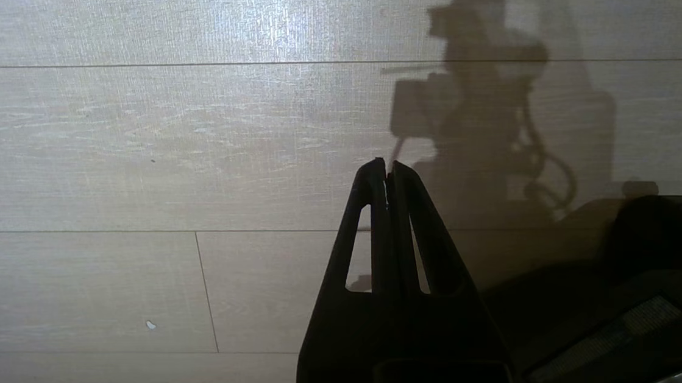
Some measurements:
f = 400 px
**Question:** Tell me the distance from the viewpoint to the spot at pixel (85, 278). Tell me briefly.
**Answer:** The camera is 52.3 cm from the spot at pixel (85, 278).

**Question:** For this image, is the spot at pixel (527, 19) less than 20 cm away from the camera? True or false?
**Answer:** false

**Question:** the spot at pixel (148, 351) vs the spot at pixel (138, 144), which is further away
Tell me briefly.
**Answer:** The farther one is the spot at pixel (148, 351).

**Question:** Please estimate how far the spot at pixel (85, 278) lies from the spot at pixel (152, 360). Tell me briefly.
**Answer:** Around 15.2 cm, point to point.

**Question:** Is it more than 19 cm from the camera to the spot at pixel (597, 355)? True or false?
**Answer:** true

